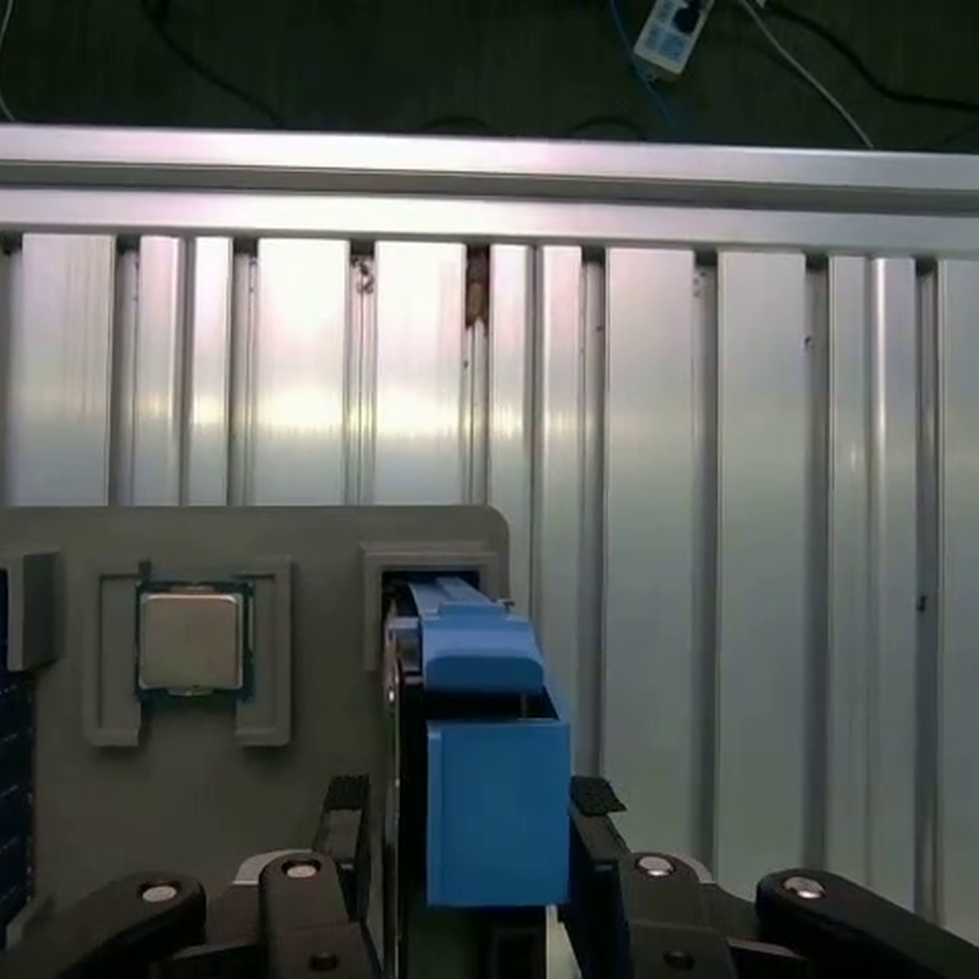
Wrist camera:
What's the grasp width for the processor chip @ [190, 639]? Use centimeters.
3.2
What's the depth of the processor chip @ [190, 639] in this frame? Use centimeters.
25.1
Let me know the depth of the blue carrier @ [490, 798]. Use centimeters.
11.5
